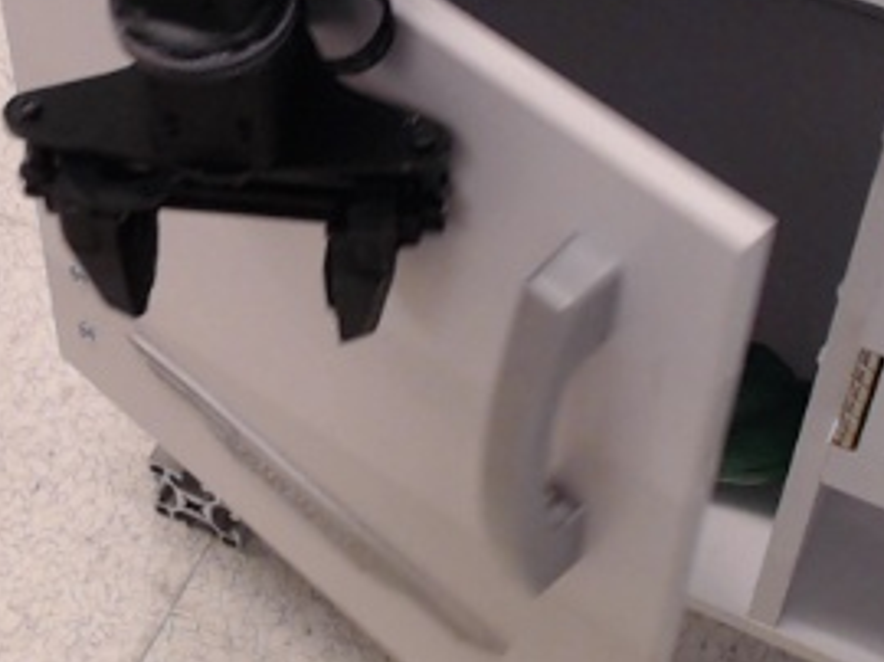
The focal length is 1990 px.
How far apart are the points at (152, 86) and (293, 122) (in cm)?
4.0
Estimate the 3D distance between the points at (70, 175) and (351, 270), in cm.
6.9
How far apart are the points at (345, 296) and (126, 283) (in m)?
0.055
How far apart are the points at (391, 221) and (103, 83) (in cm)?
7.4
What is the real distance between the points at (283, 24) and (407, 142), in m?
0.052
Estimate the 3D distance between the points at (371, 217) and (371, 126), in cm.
2.1
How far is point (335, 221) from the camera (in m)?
0.456
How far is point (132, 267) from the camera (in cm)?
49.2
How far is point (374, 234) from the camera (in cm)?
45.1
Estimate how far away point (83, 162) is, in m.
0.465
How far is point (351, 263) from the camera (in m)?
0.462
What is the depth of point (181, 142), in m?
0.442
